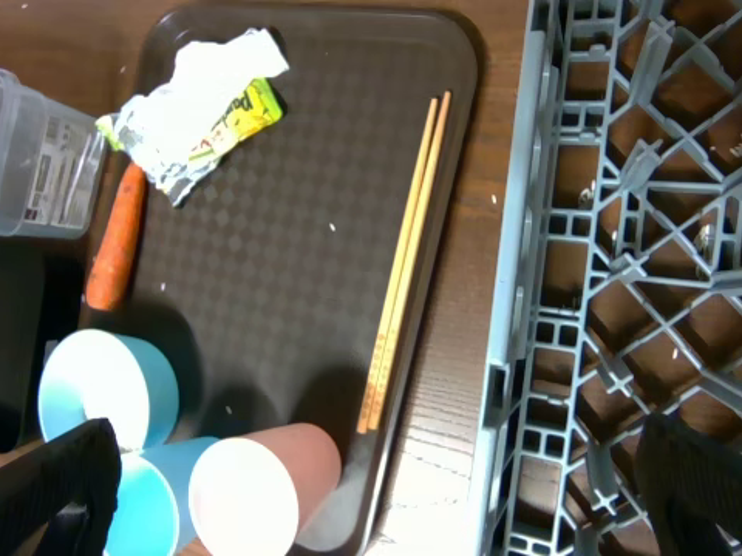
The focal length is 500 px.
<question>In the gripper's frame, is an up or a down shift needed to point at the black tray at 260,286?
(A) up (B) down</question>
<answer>B</answer>
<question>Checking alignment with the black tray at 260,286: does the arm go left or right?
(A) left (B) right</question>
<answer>A</answer>
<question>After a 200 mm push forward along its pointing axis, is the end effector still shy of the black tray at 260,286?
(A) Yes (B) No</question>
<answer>A</answer>
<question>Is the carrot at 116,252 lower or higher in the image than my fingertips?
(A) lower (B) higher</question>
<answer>B</answer>
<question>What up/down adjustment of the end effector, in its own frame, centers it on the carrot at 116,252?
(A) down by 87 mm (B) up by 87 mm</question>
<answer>A</answer>
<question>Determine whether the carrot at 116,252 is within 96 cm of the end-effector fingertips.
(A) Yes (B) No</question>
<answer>A</answer>
